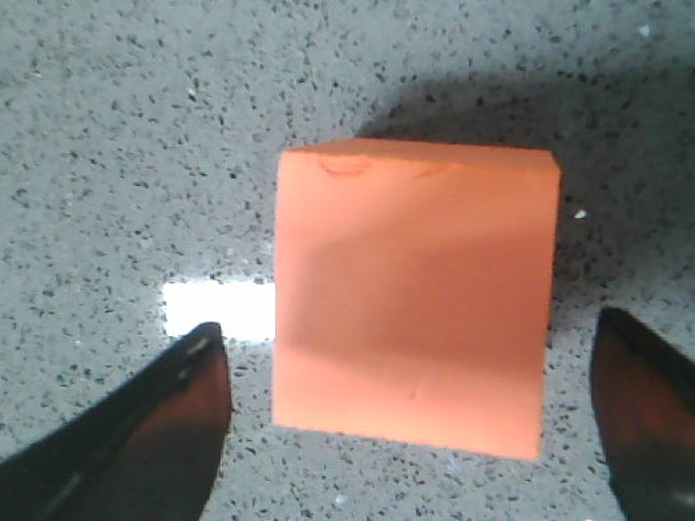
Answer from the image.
Along the tool's pointing axis, how far past the tip is the orange cube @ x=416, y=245? (Unit: centimeters) Approx. 2.8 cm
In the end effector frame, what up/down move lines me up with the orange cube? (Unit: centimeters) Up: 1.1 cm
